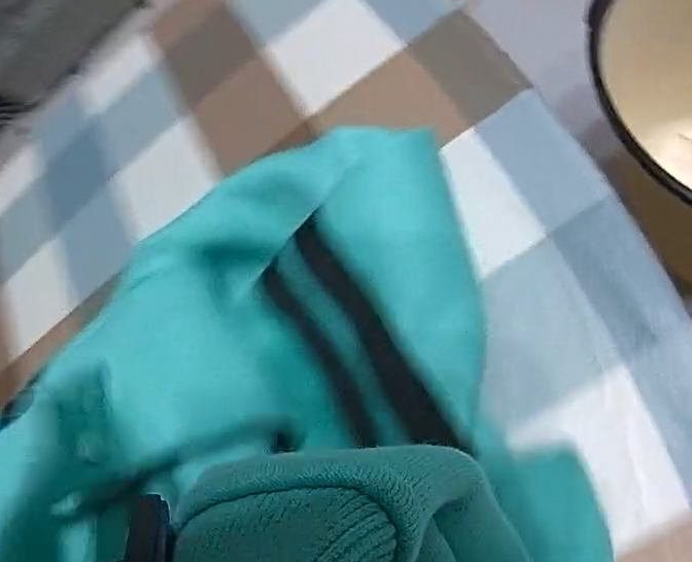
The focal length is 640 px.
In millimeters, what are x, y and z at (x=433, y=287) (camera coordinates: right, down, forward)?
(33, 2, 236)

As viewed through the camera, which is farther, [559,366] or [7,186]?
[7,186]

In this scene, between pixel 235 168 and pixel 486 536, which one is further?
pixel 235 168

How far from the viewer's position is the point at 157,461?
221 mm

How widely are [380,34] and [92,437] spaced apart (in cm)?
24.7

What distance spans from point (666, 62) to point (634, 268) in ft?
0.898

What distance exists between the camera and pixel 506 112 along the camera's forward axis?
0.937ft

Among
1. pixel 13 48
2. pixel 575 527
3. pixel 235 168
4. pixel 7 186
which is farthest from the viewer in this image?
pixel 13 48

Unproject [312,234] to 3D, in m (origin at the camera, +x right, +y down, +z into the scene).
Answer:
(-0.013, -0.019, 0.256)

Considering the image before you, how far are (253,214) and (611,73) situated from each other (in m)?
0.332

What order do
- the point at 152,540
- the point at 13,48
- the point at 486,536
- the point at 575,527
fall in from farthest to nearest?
the point at 13,48
the point at 575,527
the point at 486,536
the point at 152,540

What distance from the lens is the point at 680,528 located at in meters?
0.209

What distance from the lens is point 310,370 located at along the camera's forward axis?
236 mm

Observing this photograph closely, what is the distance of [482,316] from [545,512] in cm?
7.7

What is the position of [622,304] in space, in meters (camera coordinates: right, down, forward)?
(0.115, 0.007, 0.244)

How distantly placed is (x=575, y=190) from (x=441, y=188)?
62 millimetres

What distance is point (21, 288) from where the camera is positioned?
1.285ft

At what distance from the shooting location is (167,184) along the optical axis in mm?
353

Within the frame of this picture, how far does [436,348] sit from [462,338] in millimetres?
11

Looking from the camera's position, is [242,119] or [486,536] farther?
[242,119]

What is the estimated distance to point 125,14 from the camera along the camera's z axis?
109.1cm

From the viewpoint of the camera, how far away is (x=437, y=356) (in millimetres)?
227

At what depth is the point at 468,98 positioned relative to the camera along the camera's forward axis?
29.5 centimetres
